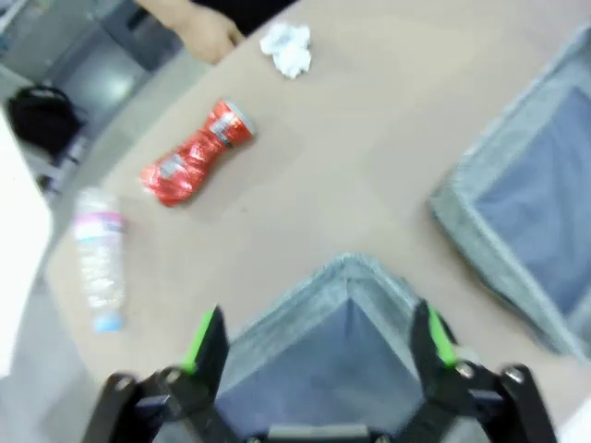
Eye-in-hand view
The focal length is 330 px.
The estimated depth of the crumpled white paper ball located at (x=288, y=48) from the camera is 31.6 cm.
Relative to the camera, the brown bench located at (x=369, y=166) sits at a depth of 31.4 cm.
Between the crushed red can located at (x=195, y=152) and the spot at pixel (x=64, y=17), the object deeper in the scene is the spot at pixel (x=64, y=17).
